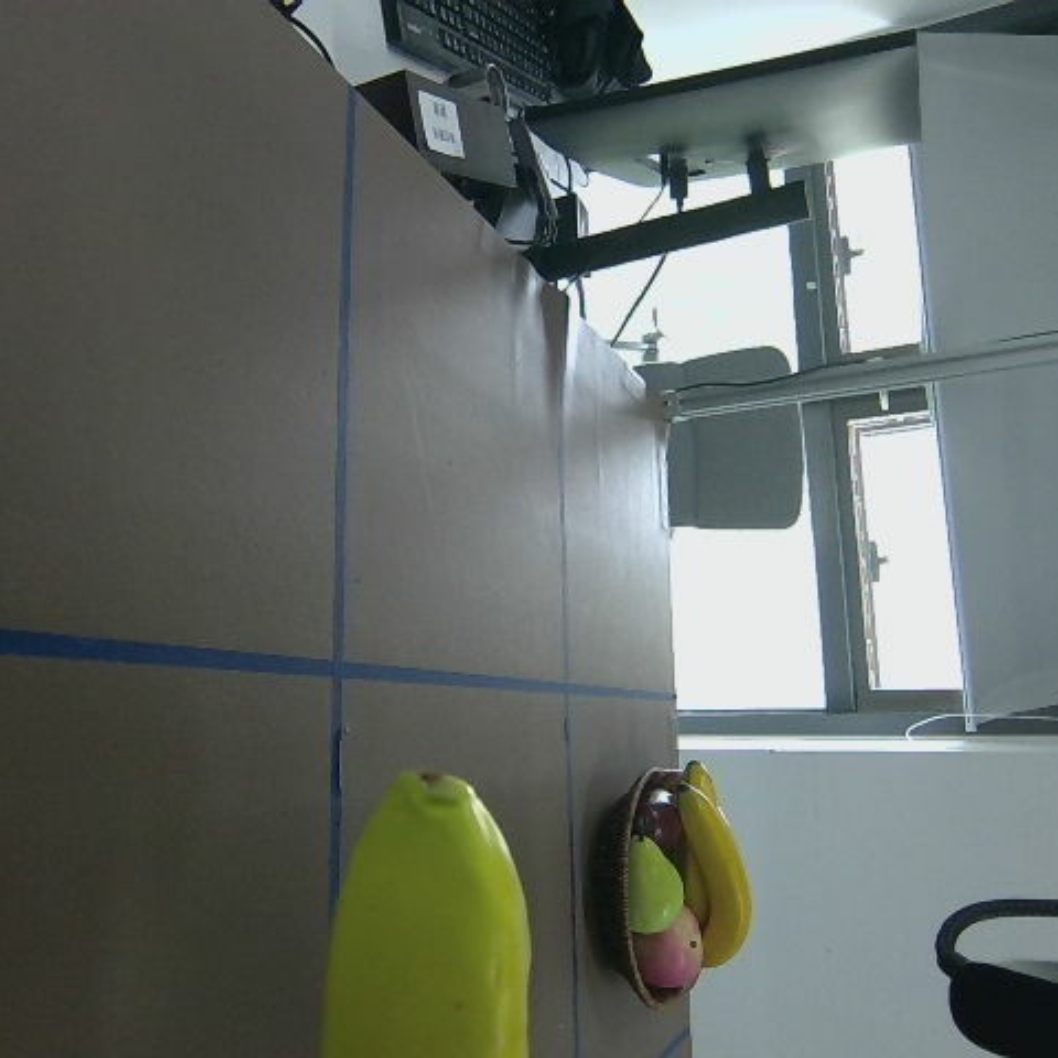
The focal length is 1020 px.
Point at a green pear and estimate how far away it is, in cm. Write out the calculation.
Position in the image: (653, 882)
Edge pixels: (656, 845), (656, 931)
Size in pixels = 931 - 845 = 86 px
Physical size ~ 7.9 cm
Depth = focal length * physical size / size in pixels = 1020 * 7.9 / 86 = 93.7 cm
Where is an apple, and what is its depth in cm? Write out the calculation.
Position in the image: (668, 957)
Edge pixels: (638, 971), (699, 940)
Size in pixels = sqrt((699 - 638)**2 + (971 - 940)**2) = 68 px
Physical size ~ 6.6 cm
Depth = focal length * physical size / size in pixels = 1020 * 6.6 / 68 = 99.0 cm
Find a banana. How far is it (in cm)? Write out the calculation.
Position in the image: (428, 946)
Edge pixels: (336, 914), (526, 918)
Size in pixels = sqrt((526 - 336)**2 + (918 - 914)**2) = 190 px
Physical size ~ 3.0 cm
Depth = focal length * physical size / size in pixels = 1020 * 3.0 / 190 = 16.1 cm
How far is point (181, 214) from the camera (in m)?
0.531
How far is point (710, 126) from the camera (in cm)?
98.4
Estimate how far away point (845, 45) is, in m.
0.855
